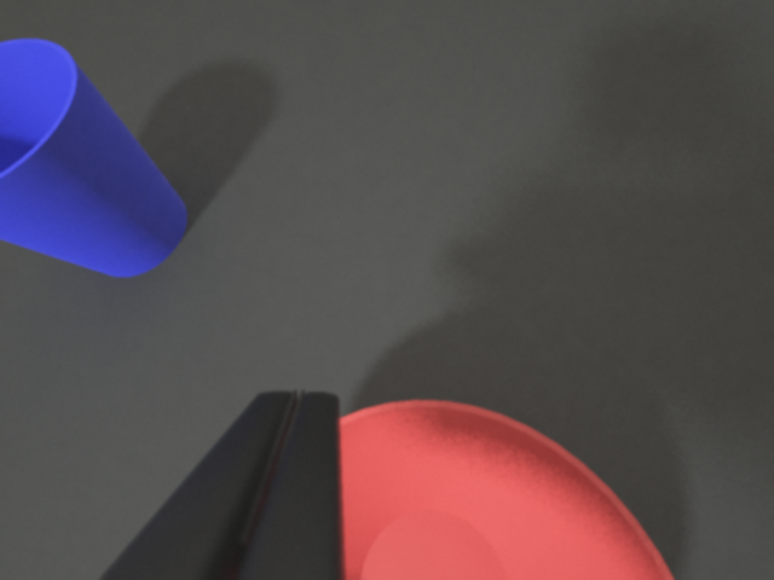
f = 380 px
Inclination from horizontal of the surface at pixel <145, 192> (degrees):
82
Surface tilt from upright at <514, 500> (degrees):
41
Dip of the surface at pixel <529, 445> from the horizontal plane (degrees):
73
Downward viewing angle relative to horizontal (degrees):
67
